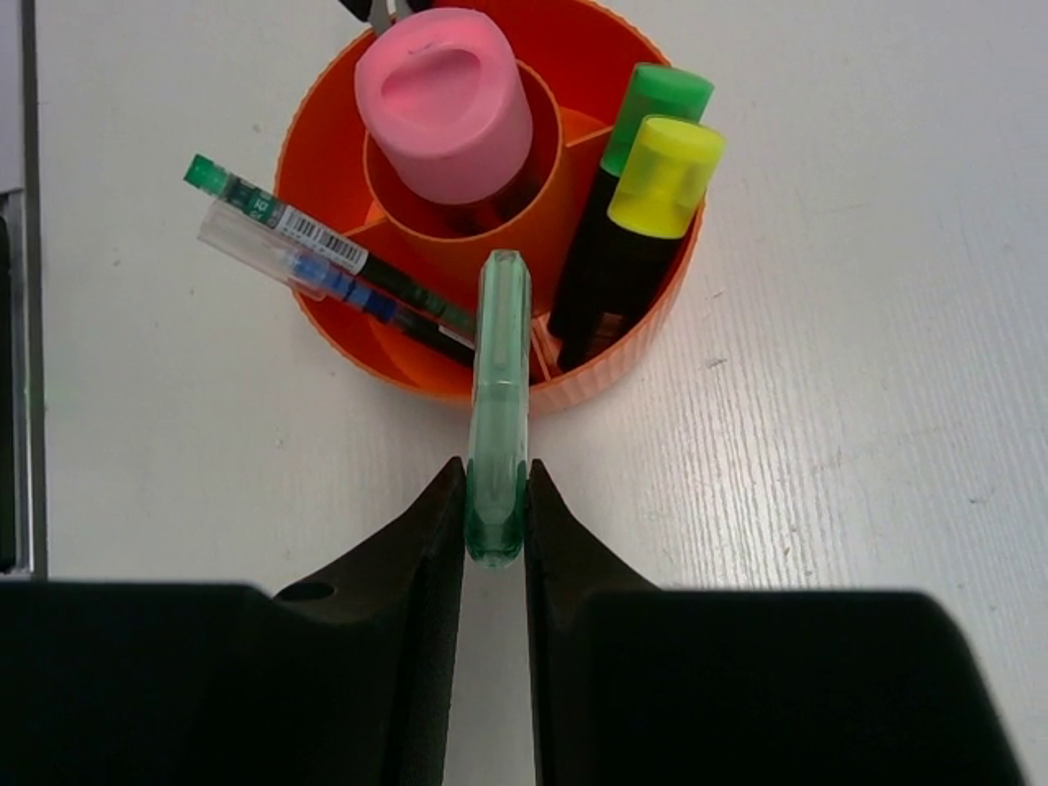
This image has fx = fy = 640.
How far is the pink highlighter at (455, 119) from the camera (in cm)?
15.9
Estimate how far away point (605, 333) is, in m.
0.23
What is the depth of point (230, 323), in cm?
32.8
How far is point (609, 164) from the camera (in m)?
0.20
